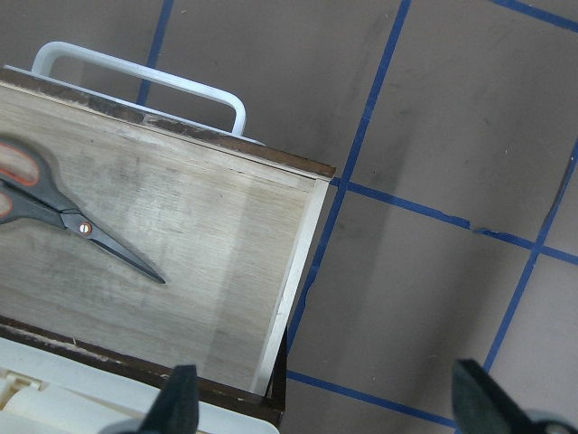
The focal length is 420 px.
What's the z-distance of the spot at pixel [503, 270] from the camera, in centimeters? Tell me briefly.
Answer:
Roughly 48.7cm from the viewpoint.
how far away is the spot at pixel [105, 371] from the spot at pixel [204, 148]
Measure in centimeters. Tell me briefly.
Answer:
approx 17.2cm
Verify: the spot at pixel [443, 344] has smaller depth from the camera than the spot at pixel [50, 137].
Answer:
nope
closer to camera: the spot at pixel [50, 356] or the spot at pixel [187, 227]? Answer in a sentence.
Answer:
The spot at pixel [50, 356] is nearer.
